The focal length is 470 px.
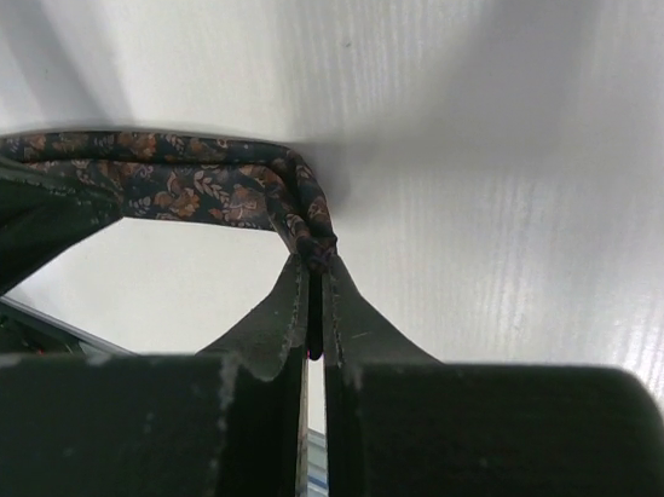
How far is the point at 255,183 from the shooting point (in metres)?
0.18

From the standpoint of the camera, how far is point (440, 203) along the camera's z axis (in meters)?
0.16

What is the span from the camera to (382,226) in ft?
0.59

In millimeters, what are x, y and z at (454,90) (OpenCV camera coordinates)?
(37, -48, 142)

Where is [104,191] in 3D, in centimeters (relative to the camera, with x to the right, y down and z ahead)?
(-10.8, -2.7, 22.0)

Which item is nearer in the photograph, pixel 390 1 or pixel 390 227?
pixel 390 1

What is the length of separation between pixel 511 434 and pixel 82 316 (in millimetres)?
384

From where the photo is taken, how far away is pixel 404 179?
164 millimetres

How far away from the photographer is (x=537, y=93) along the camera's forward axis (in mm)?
132

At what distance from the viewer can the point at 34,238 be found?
0.659 ft

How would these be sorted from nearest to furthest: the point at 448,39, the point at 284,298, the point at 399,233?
the point at 284,298 → the point at 448,39 → the point at 399,233

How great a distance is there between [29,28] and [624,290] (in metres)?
0.27

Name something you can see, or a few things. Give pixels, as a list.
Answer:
- tie (185, 191)

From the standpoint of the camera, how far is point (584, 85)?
0.414ft

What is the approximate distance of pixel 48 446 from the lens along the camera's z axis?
3.4cm

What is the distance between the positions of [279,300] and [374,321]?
24mm

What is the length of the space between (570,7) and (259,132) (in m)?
0.11

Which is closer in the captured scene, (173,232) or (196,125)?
(196,125)
